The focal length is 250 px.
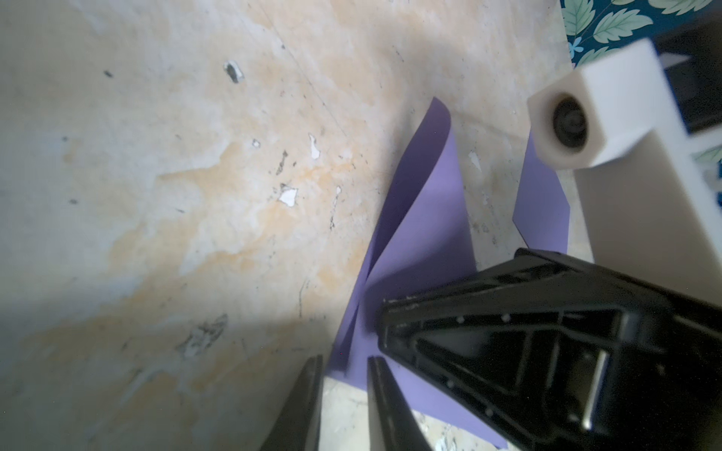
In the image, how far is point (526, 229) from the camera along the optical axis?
0.809 ft

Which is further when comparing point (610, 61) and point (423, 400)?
point (423, 400)

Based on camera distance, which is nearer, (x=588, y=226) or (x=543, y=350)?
(x=543, y=350)

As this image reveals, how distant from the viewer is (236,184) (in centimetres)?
9.0

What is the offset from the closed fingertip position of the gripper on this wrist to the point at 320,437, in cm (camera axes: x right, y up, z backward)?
(-1.2, -2.7, -0.3)

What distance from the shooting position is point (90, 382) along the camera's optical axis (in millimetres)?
64

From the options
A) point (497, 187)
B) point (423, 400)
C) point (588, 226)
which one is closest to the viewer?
point (588, 226)

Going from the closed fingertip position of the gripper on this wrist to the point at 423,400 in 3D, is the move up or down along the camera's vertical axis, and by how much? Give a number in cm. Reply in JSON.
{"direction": "down", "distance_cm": 3.2}

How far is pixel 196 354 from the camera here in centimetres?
7.8

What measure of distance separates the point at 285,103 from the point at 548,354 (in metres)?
0.13

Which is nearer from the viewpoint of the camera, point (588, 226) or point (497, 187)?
point (588, 226)

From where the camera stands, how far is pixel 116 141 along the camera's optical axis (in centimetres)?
7.2

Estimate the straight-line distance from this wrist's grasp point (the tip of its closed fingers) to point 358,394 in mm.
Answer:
25

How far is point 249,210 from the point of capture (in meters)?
0.09

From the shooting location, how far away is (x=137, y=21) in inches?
3.09

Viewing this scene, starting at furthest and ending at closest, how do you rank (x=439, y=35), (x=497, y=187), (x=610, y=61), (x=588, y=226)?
(x=497, y=187), (x=439, y=35), (x=588, y=226), (x=610, y=61)

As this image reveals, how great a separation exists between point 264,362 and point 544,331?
94 millimetres

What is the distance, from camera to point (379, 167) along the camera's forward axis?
5.23 inches

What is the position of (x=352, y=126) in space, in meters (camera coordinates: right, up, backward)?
(0.001, 0.047, -0.126)

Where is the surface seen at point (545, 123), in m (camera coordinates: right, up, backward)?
(0.070, 0.034, -0.090)

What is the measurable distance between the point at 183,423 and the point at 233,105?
99 millimetres

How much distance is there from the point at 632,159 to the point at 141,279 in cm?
14.9

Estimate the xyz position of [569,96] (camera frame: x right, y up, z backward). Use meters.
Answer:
(0.069, 0.038, -0.079)

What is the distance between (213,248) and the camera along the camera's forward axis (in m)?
0.08

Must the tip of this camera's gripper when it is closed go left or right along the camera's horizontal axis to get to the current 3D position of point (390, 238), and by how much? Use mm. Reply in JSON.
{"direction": "right", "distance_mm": 20}

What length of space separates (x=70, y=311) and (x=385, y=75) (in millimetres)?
159

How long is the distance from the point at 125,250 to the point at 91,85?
0.146 feet
